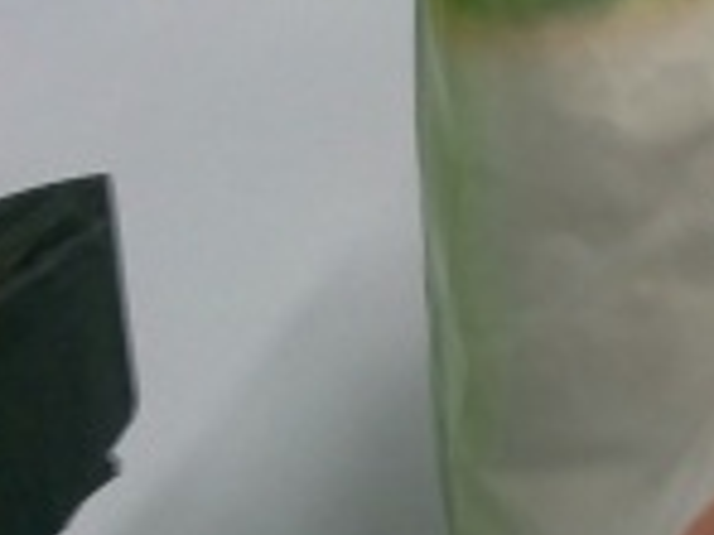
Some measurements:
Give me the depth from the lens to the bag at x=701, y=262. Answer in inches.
That's 4.7 inches.
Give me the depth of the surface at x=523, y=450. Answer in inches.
That's 5.1 inches.
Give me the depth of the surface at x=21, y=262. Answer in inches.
That's 3.0 inches.
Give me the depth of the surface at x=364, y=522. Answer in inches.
That's 9.1 inches.
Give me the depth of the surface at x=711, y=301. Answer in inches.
That's 4.8 inches.
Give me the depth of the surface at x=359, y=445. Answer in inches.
That's 9.7 inches.
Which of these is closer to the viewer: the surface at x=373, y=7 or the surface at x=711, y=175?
The surface at x=711, y=175.
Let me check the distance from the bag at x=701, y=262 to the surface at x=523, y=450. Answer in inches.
I'd say 1.3 inches.
